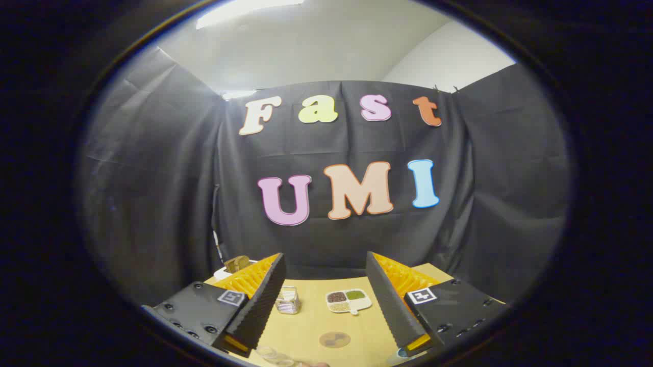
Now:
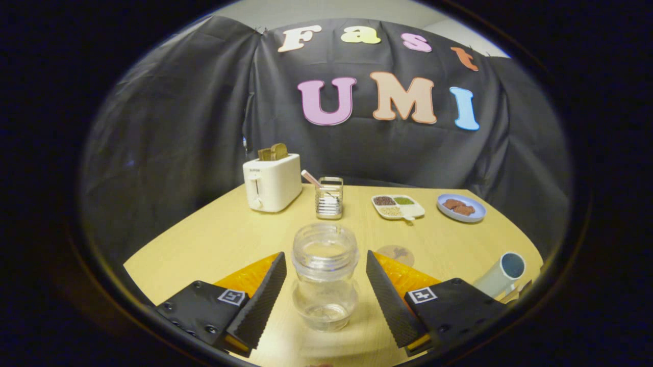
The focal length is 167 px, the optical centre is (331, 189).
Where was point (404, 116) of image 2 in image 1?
[359, 211]
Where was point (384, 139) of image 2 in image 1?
[343, 234]
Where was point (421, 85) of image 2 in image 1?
[376, 172]
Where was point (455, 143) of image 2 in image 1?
[414, 224]
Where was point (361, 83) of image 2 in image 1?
[317, 179]
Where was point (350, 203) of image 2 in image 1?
[307, 299]
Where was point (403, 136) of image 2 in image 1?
[360, 228]
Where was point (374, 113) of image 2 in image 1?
[329, 214]
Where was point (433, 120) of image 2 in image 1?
[390, 208]
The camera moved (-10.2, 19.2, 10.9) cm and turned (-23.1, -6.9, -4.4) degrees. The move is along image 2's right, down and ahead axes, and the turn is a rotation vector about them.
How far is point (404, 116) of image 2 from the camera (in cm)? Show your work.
Same point in image 1: (359, 211)
Lens distortion: too large to triangulate
Estimated depth: about 64.2 cm
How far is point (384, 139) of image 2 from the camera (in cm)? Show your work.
Same point in image 1: (343, 234)
Lens distortion: too large to triangulate
Estimated depth: about 69.7 cm
